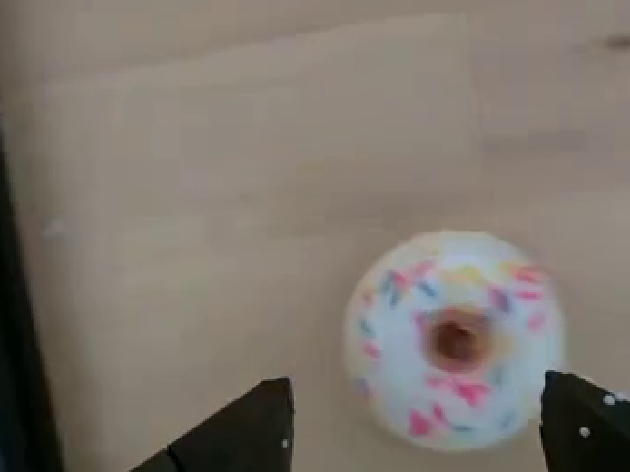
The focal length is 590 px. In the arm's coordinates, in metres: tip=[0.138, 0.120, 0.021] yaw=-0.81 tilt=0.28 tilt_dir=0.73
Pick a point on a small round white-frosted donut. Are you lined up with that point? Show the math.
Small round white-frosted donut: at (454, 338)
Spot straight below the gripper: (402, 362)
Gap right in the image ≈ 0.012 m
Gap up in the image ≈ 0.005 m
Image right, in the arm's axes = (cos(yaw), sin(yaw)) = (cos(-0.81), sin(-0.81)) = (0.689, -0.724)
Image up, in the arm's axes = (-sin(yaw), cos(yaw)) = (0.724, 0.689)
Move = gap right * image right + gap up * image up = 0.012 * (0.689, -0.724) + 0.005 * (0.724, 0.689) = (0.012, -0.005) m
New position = tip + move = (0.138, 0.120) + (0.012, -0.005) = (0.150, 0.115) m
Length of the move = sqrt(0.012^2 + (-0.005)^2) = 0.013 m
Lined up (within 0.02 m)? 0.013 < 0.02, so yes
